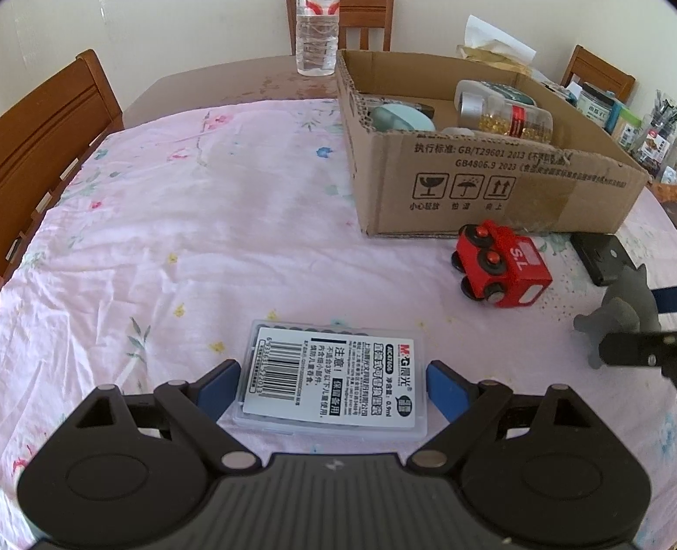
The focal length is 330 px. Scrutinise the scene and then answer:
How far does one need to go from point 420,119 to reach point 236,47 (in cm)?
111.7

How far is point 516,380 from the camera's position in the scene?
14.7 centimetres

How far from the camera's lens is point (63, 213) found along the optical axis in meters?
0.227

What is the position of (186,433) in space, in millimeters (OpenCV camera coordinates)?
(-37, 38, 65)

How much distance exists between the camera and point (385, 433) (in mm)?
127

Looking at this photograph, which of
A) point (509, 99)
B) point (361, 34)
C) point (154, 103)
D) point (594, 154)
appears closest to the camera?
point (594, 154)

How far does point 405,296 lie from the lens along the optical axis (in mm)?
180

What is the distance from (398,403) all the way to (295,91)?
403 millimetres

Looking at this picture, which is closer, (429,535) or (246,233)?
(429,535)

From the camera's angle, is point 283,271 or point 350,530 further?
point 283,271

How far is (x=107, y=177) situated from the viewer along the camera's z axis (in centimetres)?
25.9

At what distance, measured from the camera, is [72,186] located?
257 millimetres

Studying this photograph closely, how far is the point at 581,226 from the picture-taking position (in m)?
0.206

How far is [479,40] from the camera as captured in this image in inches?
16.23

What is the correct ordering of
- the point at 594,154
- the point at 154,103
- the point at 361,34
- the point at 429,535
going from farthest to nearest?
the point at 361,34
the point at 154,103
the point at 594,154
the point at 429,535

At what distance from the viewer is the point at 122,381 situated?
137mm

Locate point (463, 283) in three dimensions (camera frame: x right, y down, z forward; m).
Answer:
(0.073, 0.005, 0.181)

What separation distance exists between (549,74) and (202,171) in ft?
5.445

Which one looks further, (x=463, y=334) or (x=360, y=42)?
(x=360, y=42)

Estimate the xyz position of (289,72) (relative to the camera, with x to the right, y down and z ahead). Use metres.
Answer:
(-0.078, -0.327, 0.446)

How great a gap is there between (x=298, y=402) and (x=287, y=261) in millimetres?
88

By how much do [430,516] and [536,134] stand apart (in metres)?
0.307

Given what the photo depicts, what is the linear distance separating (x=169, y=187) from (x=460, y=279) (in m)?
0.234
